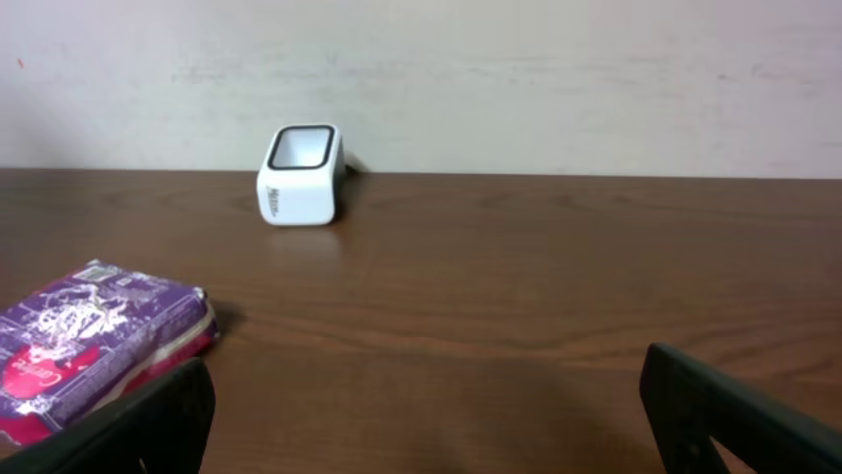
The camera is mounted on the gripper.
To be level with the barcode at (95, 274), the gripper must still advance 22 cm.
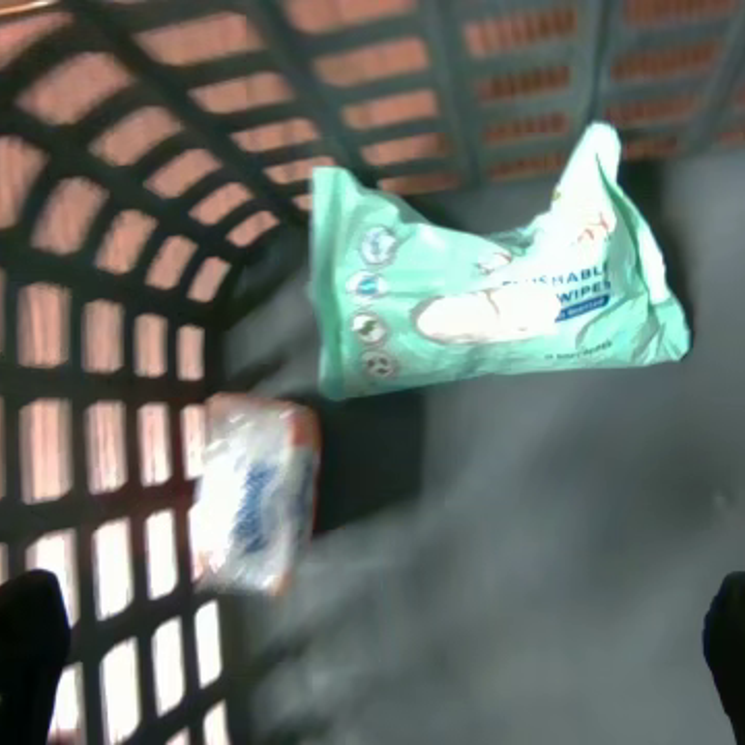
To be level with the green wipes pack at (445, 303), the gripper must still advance 13 cm.
